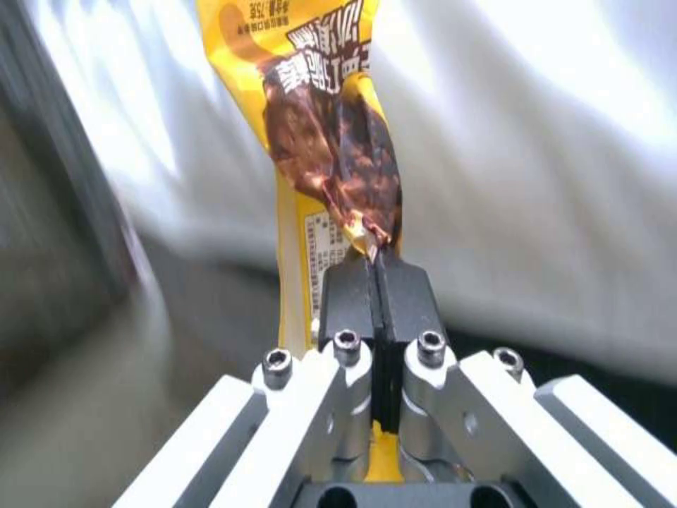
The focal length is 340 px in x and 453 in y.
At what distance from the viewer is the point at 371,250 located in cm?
13.2

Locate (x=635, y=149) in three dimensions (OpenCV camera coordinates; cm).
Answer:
(14.8, -3.9, 17.1)

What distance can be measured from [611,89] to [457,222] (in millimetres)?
93

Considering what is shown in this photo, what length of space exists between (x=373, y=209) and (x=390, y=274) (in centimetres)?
2.3

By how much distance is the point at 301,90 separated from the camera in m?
0.13

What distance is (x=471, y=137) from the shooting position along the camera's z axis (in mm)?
210

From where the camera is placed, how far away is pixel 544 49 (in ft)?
0.58

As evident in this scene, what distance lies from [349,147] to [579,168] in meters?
0.14

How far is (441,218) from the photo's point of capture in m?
0.23

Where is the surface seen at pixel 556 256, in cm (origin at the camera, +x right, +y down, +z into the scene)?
(12.8, 0.1, 20.3)

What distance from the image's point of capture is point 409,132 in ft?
0.74

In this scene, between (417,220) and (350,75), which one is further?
(417,220)

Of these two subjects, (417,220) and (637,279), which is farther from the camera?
(417,220)

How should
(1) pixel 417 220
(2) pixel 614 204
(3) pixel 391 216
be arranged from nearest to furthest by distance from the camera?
1. (3) pixel 391 216
2. (2) pixel 614 204
3. (1) pixel 417 220

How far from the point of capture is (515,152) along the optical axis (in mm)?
200

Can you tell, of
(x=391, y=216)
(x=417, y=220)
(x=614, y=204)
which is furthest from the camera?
(x=417, y=220)

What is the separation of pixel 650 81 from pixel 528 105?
0.05 meters

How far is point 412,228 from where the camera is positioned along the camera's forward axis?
0.801 ft

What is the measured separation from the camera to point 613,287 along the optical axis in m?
0.19

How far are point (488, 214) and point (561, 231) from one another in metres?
0.04

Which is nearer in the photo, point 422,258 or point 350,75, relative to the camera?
point 350,75

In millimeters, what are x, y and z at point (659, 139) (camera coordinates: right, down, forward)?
(154, -42, 165)
